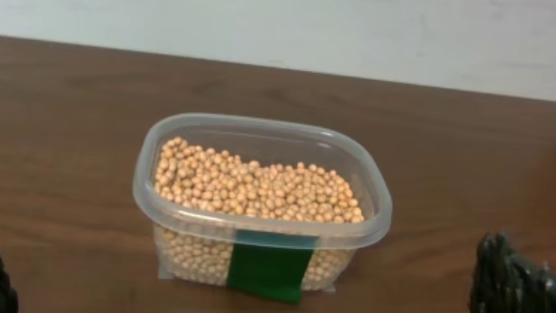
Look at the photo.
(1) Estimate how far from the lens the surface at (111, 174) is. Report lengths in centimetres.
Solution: 37.7 cm
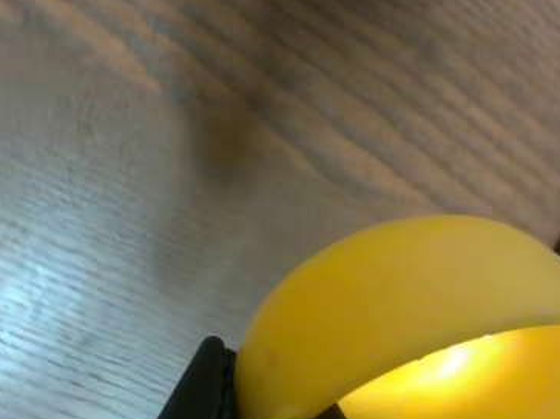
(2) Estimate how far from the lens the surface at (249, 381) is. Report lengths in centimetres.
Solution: 7.7 cm
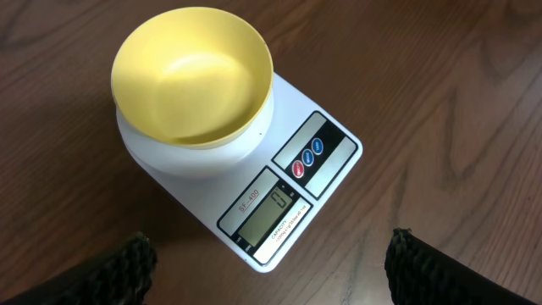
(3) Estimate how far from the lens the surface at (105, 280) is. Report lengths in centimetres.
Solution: 7.7 cm
